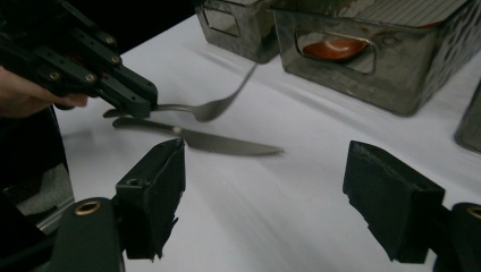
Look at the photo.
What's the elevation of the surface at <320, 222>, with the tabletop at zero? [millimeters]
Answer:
0 millimetres
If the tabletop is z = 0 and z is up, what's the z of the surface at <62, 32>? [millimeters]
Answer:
128 millimetres
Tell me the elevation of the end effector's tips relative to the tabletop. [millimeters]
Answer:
85 millimetres
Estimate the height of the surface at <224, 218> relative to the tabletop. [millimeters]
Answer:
0 millimetres
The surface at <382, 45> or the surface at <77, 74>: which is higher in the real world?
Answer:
the surface at <77, 74>
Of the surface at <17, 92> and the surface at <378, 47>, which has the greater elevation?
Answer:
the surface at <17, 92>
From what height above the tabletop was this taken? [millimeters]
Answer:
170 millimetres
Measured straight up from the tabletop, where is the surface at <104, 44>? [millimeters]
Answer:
110 millimetres
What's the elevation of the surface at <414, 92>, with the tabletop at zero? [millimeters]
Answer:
25 millimetres
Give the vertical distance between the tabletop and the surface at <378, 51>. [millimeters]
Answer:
56 millimetres
